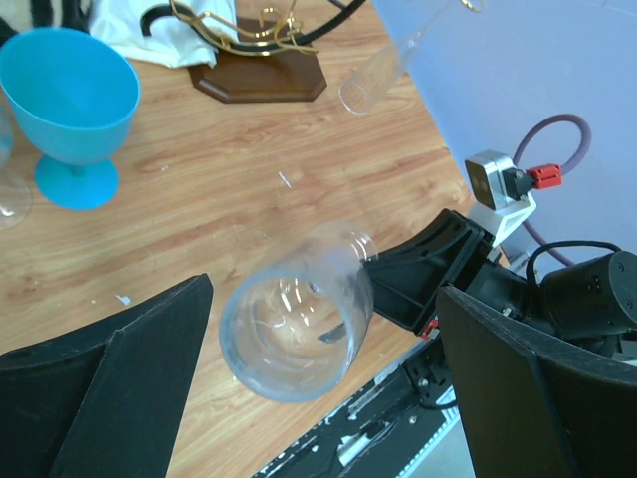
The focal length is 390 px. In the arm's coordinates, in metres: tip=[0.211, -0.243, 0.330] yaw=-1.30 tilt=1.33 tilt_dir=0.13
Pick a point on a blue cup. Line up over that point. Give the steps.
Blue cup: pixel (72, 89)
Where the gripper would land: (265, 319)
Error right in the picture ≈ -0.141 m
Error up in the picture ≈ 0.199 m
Picture right, in the arm's axes = (cos(yaw), sin(yaw)) = (cos(-1.30), sin(-1.30)) = (0.267, -0.964)
Picture up, in the arm's axes = (-sin(yaw), cos(yaw)) = (0.964, 0.267)
Move = error right × picture right + error up × picture up = -0.141 × (0.267, -0.964) + 0.199 × (0.964, 0.267) = (0.154, 0.189) m
New position = tip + move = (0.211, -0.243) + (0.154, 0.189) = (0.365, -0.054) m
Length of the move = √(0.154² + 0.189²) = 0.244 m
Lined up to begin with (within 0.02 m)? 0.244 ≥ 0.02, so no
